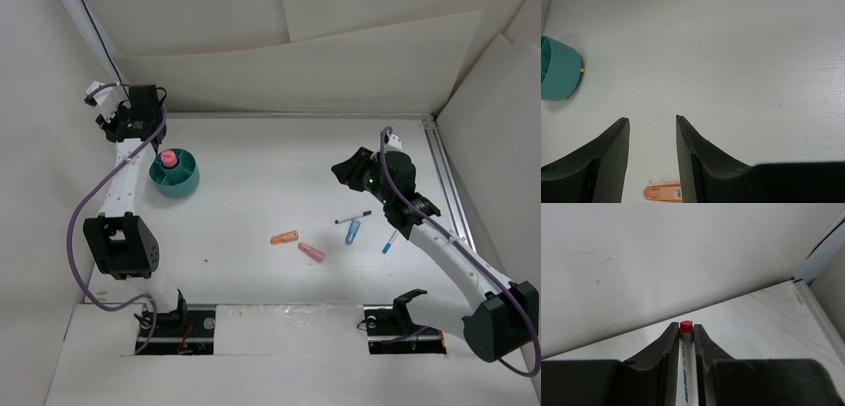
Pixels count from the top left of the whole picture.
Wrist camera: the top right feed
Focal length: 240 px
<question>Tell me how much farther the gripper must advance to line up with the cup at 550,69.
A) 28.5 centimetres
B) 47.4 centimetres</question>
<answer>A)</answer>
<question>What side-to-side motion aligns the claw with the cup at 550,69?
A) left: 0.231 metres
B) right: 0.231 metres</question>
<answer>A)</answer>
